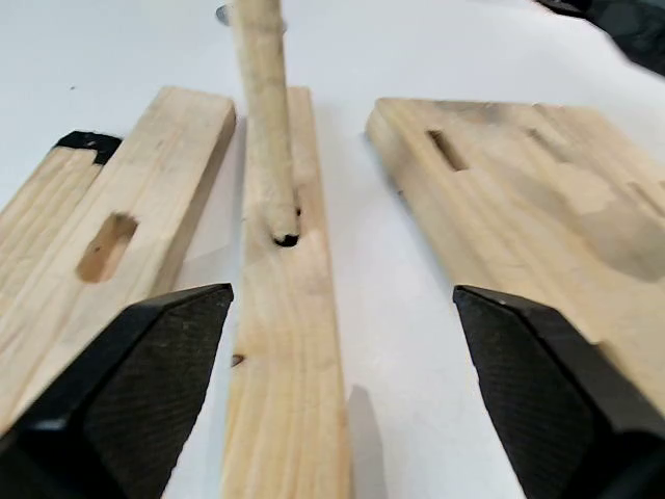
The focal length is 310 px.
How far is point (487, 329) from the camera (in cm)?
7.9
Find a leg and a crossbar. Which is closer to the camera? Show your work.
Leg: pixel (286, 344), depth ≈ 10.8 cm
Crossbar: pixel (264, 115), depth ≈ 8.7 cm
Comparison: 8.7 < 10.8
Answer: crossbar
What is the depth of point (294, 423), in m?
0.095
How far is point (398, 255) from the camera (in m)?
0.163
